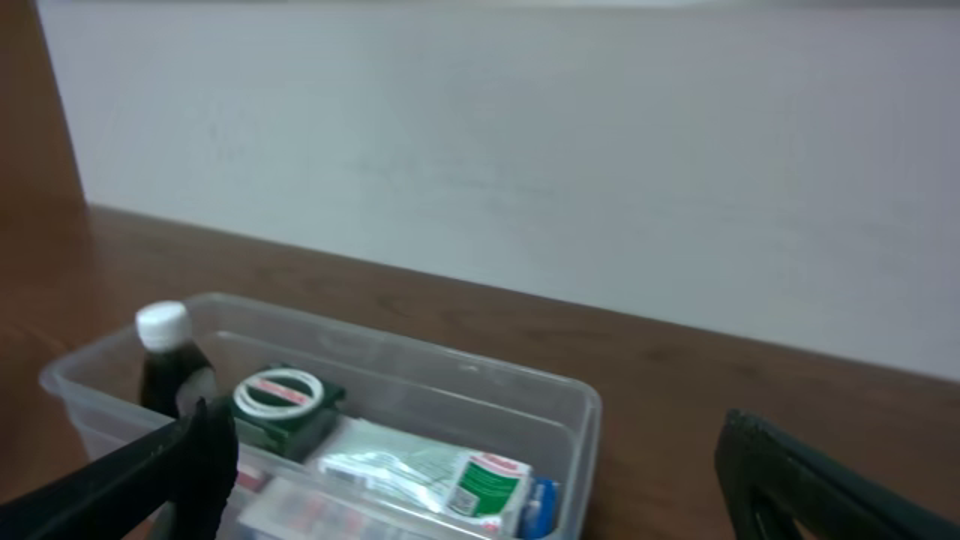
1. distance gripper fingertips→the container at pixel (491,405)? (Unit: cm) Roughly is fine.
~23 centimeters
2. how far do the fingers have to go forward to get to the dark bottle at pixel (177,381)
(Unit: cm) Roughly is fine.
~19 centimeters
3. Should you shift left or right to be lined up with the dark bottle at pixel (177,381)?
Left
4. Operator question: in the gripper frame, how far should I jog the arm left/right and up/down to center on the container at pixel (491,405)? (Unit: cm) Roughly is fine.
Right 1 centimeter, down 15 centimeters
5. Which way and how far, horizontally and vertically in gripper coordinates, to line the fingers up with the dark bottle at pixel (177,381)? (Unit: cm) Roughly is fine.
Left 20 centimeters, down 13 centimeters
